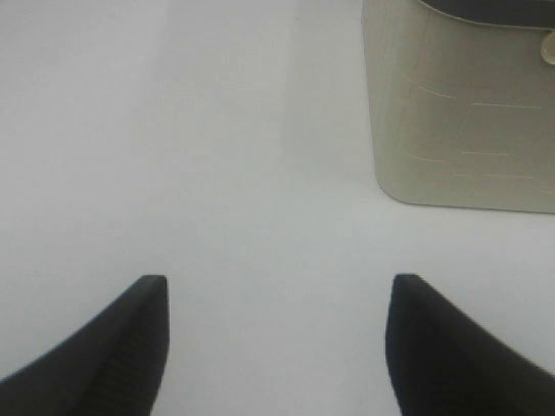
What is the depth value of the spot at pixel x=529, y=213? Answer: 45.2cm.
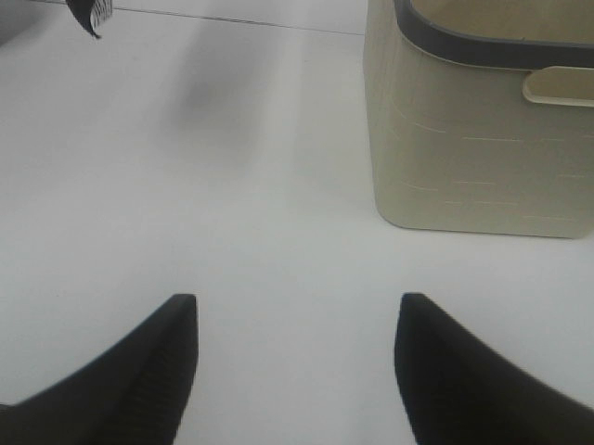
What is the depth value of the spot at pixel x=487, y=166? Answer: 37.4cm.
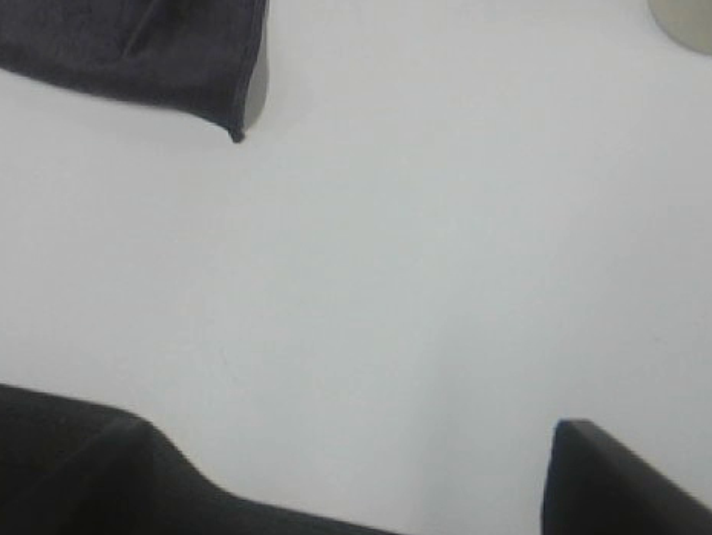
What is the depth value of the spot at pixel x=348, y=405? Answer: 31.4cm.
